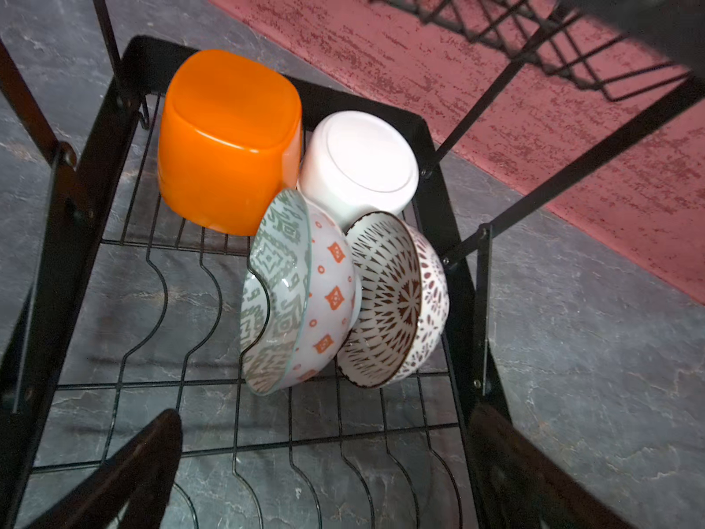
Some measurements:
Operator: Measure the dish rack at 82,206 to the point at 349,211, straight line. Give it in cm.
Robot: Approximately 17.7 centimetres
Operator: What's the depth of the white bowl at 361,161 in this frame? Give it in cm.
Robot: Approximately 24.9 centimetres
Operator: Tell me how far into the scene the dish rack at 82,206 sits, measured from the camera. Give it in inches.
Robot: Approximately 6.2 inches
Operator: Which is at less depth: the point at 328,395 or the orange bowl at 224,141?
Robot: The orange bowl at 224,141
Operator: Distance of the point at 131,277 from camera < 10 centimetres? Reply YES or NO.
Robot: NO
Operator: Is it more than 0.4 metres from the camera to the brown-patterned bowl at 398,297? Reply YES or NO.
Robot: NO
